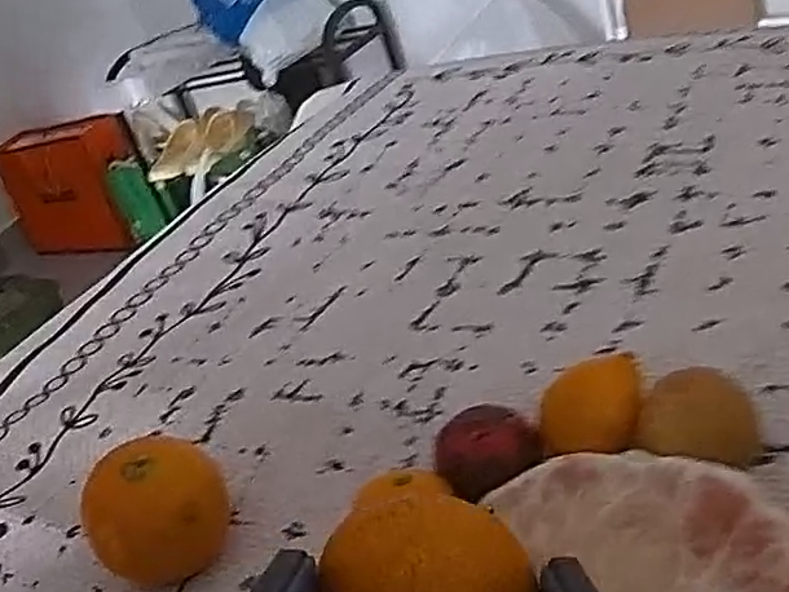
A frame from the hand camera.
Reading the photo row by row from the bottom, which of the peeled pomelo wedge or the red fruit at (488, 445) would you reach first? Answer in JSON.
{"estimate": "the peeled pomelo wedge"}
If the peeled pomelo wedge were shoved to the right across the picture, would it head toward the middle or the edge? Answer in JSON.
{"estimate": "the edge"}
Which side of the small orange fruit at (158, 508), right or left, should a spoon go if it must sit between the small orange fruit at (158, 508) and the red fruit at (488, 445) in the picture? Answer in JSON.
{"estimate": "right"}
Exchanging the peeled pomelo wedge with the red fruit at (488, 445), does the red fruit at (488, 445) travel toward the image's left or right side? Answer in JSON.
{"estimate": "right"}
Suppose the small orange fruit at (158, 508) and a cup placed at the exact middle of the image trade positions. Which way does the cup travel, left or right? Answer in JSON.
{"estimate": "left"}
